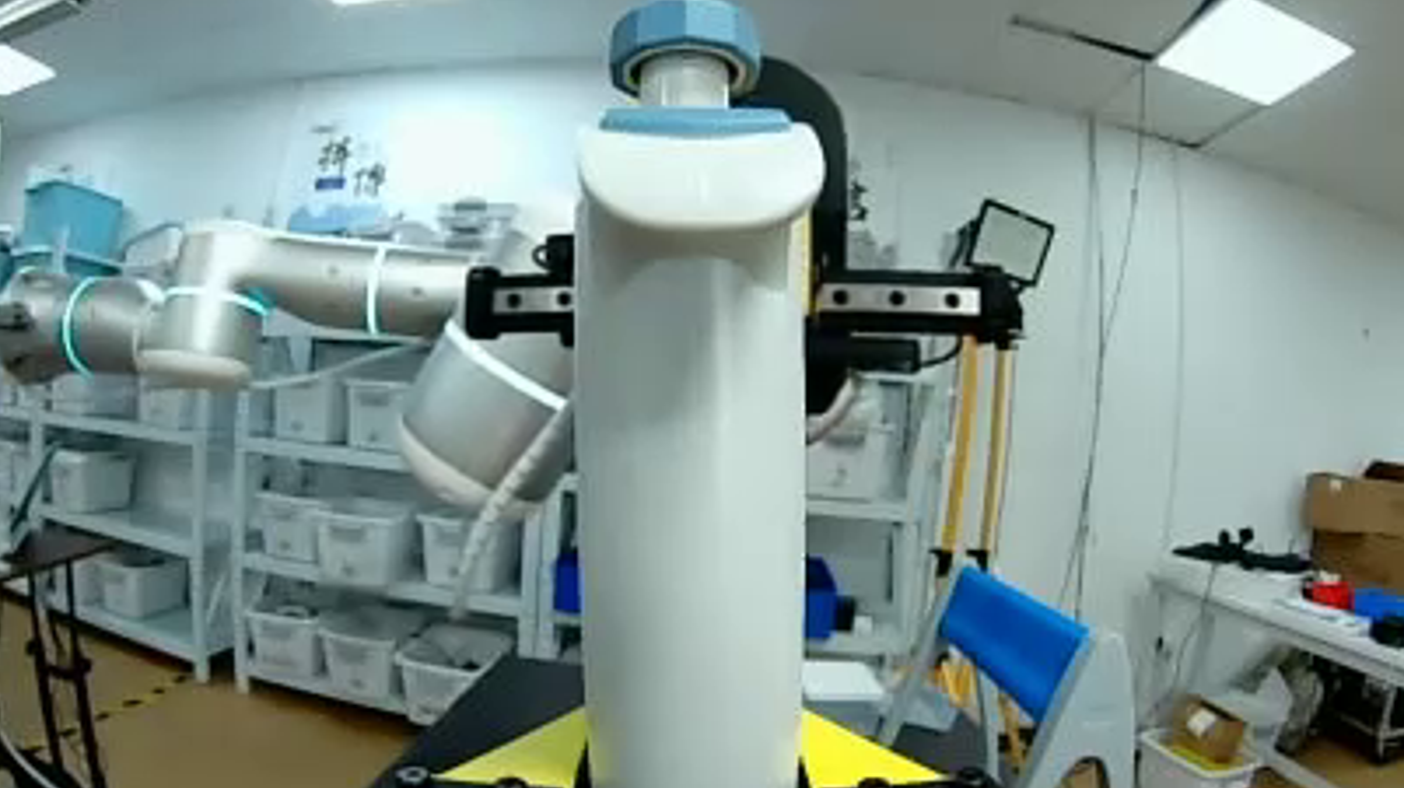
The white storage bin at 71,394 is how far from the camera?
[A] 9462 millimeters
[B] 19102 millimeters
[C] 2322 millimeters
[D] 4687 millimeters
[C]
